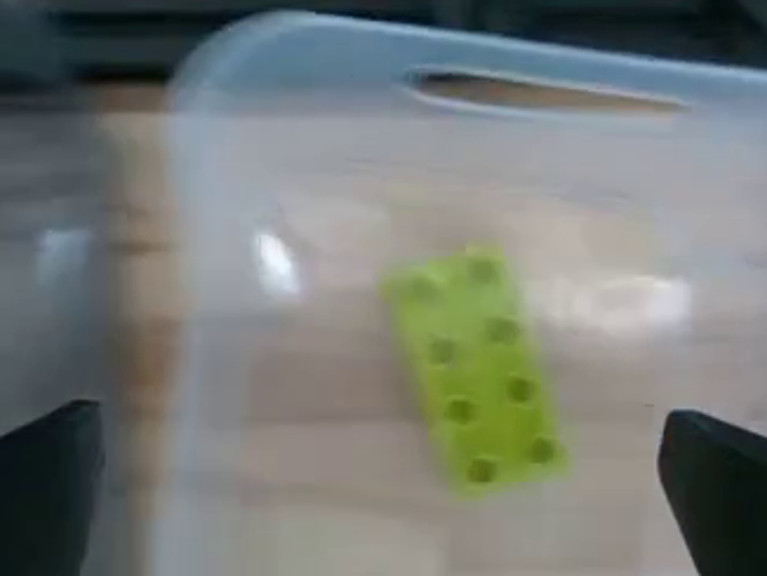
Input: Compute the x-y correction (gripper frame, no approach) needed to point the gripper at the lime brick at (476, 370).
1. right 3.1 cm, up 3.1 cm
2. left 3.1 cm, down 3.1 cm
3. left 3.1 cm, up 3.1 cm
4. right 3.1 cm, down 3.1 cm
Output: 4
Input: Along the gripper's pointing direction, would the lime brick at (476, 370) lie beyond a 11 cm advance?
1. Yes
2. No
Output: 2
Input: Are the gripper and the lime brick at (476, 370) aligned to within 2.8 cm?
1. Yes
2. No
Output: 2
